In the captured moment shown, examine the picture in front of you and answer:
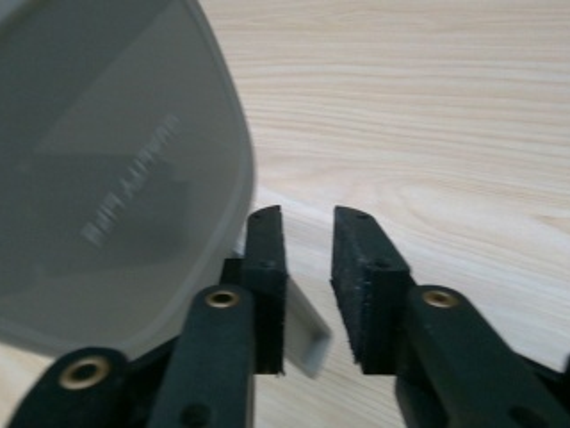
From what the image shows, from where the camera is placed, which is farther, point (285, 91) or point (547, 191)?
point (285, 91)

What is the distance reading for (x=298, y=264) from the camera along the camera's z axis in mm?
220

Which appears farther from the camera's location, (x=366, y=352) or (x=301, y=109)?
(x=301, y=109)

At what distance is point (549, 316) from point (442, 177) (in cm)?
8.9

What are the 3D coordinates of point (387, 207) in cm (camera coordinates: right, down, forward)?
(5.9, -0.4, 22.4)

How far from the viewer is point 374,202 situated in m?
0.229

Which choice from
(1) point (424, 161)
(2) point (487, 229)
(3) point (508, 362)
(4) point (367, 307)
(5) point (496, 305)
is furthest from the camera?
(1) point (424, 161)

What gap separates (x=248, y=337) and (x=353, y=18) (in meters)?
0.346

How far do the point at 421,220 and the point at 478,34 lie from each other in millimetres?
164

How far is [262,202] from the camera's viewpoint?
0.254 metres

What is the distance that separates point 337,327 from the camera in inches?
7.61

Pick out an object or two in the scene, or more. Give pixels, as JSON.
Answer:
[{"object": "lid", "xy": [65, 168]}]

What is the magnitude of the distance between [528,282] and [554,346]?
29mm

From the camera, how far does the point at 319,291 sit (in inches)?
8.14

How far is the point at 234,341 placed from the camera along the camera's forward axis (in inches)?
2.36

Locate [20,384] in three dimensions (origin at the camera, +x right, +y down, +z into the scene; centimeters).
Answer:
(-16.0, 10.3, 22.8)

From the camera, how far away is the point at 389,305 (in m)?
0.077

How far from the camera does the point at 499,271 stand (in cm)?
18.6
